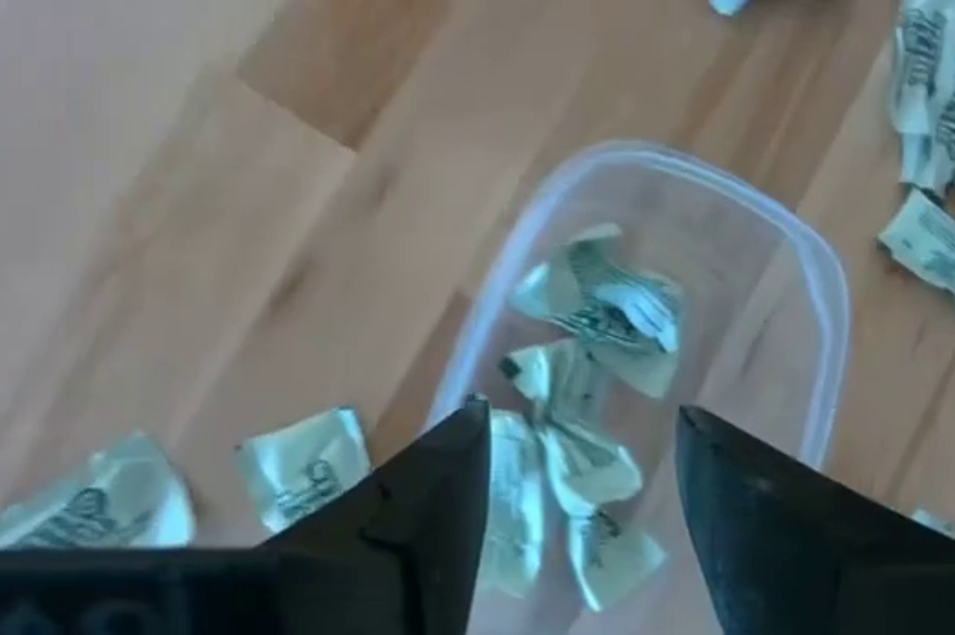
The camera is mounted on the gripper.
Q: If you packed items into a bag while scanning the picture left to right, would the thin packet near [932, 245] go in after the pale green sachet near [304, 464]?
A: yes
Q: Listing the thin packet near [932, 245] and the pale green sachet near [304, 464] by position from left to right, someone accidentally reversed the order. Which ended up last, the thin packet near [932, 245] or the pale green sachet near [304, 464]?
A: the pale green sachet
